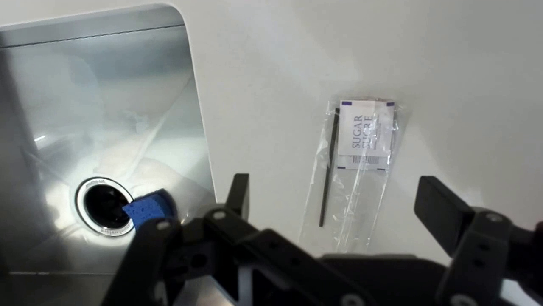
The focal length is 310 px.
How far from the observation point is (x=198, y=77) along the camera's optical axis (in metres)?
0.285

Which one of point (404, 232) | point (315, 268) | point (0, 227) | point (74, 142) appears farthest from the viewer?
point (0, 227)

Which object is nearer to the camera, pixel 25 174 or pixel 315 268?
pixel 315 268

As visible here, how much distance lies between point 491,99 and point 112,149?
525 mm

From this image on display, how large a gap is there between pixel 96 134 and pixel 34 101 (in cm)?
11.6

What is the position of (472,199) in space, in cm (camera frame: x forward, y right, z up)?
(28.3, 18.1, -4.1)

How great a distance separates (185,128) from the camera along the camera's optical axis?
493mm

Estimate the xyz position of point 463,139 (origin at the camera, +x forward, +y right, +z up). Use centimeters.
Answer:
(26.8, 16.3, 1.3)

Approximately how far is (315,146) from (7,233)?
2.201 ft

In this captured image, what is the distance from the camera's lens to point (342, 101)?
0.889 ft

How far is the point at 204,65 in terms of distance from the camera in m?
0.280

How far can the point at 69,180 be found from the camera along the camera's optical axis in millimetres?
560

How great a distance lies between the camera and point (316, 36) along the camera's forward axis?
259 millimetres

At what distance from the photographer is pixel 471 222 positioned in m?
0.118

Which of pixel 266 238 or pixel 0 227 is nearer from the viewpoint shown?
pixel 266 238

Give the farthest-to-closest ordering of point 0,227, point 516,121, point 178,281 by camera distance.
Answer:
point 0,227, point 516,121, point 178,281

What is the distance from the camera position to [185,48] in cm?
45.1

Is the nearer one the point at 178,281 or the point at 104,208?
the point at 178,281

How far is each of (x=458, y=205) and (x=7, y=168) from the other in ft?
2.342

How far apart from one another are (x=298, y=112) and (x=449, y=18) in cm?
13.8

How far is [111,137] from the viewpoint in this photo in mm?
518

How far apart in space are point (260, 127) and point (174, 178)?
0.950ft

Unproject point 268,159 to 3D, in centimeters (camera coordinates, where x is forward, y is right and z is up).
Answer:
(30.0, -0.5, -0.5)
